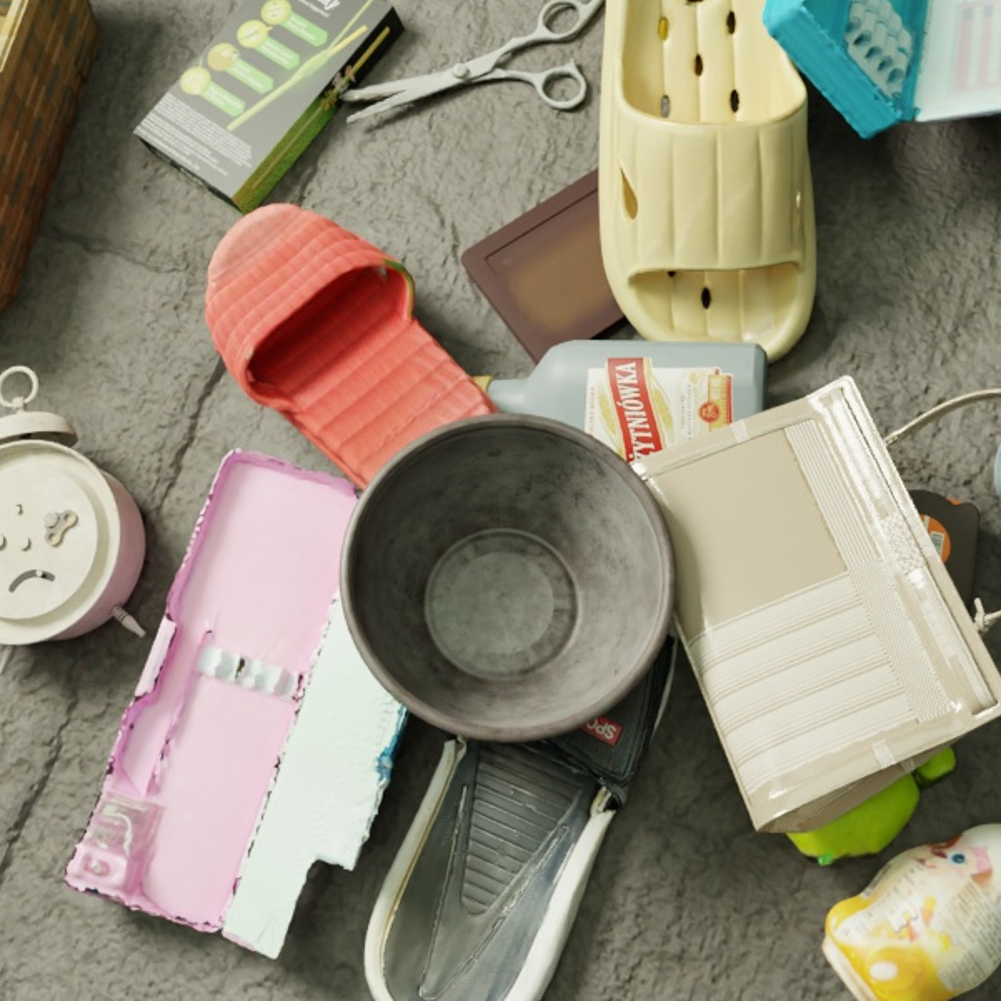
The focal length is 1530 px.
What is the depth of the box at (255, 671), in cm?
75.4
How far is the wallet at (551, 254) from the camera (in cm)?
83.1
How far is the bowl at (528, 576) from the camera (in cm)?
68.7
